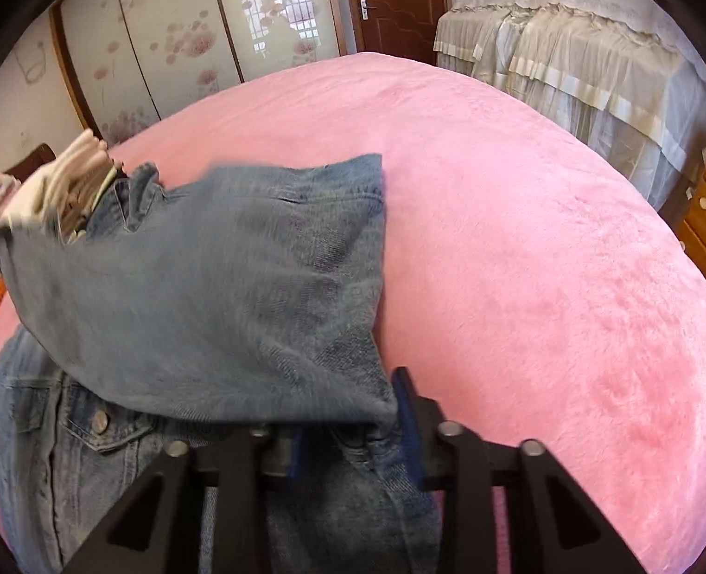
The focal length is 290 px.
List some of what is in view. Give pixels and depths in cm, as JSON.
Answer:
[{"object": "denim jacket", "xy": [204, 306], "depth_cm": 13.0}, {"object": "pink blanket", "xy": [514, 240], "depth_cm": 15.0}]

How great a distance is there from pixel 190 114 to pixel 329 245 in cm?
103.4

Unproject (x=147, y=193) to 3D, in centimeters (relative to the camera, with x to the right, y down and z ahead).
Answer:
(-24.5, -11.5, 26.0)

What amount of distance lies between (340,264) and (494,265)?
8.4 cm

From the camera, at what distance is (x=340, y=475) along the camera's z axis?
0.09 metres

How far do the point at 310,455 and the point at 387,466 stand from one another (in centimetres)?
2.8

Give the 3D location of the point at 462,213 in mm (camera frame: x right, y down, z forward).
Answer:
(71, -48, 170)

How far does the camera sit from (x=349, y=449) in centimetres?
9.0

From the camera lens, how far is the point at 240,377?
10.2 centimetres

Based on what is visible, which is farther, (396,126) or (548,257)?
(396,126)

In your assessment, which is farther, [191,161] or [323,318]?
[191,161]

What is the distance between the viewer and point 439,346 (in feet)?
0.39

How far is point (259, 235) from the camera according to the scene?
0.15m

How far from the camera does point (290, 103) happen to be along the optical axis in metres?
0.45

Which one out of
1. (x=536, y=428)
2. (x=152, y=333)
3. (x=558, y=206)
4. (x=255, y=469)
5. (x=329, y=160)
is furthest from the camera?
(x=329, y=160)

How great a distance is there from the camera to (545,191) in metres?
0.18

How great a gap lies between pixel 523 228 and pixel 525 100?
96.5cm

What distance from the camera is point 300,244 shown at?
0.15 meters
